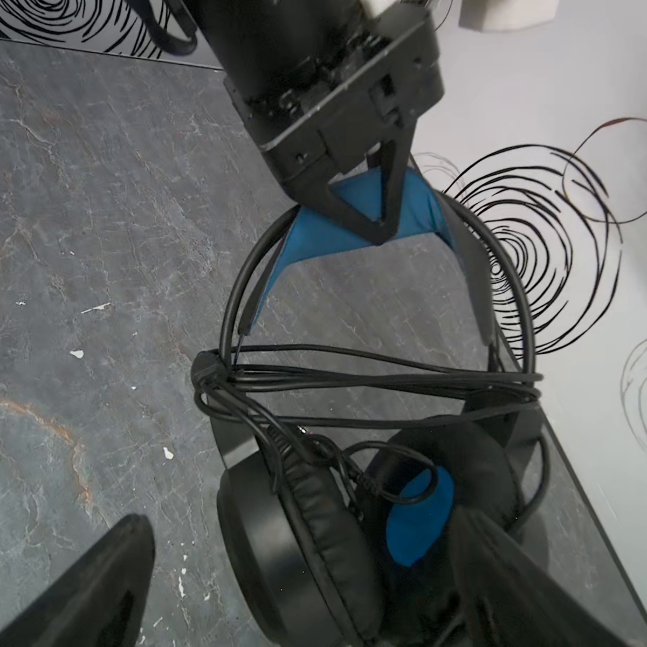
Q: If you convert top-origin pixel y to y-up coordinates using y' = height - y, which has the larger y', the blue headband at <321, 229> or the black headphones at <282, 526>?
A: The blue headband.
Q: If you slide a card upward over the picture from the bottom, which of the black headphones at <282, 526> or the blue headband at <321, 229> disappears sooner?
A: The black headphones.
